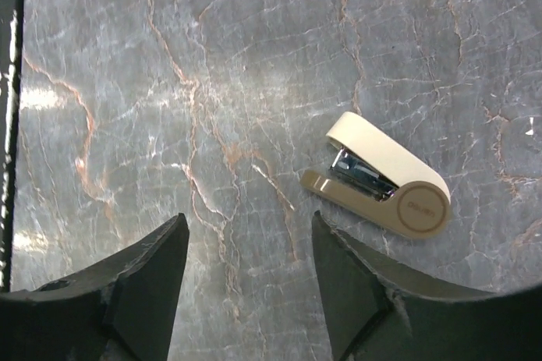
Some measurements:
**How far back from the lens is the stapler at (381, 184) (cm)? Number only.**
15.7

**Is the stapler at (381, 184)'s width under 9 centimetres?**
yes

